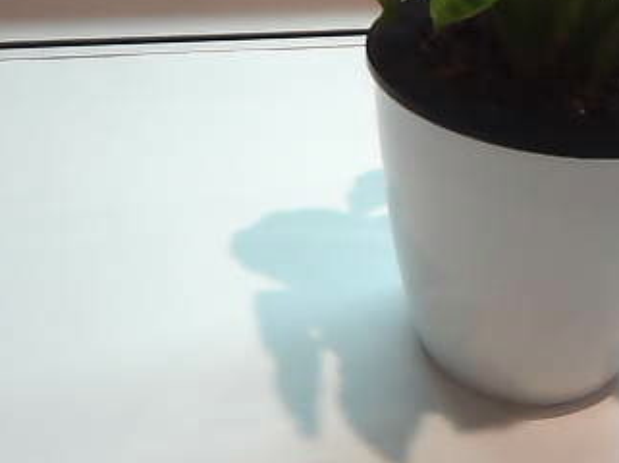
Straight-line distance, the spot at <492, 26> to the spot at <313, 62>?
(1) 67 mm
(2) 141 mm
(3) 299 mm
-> (3) 299 mm
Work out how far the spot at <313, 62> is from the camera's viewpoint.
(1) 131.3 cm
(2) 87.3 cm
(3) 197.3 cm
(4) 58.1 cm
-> (4) 58.1 cm
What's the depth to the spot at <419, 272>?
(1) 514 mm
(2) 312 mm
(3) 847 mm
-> (2) 312 mm
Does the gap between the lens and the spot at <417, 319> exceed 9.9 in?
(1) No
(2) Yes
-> (2) Yes
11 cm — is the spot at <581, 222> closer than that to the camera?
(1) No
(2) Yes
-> (1) No
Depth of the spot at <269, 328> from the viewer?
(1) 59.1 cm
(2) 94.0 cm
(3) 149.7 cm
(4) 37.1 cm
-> (4) 37.1 cm
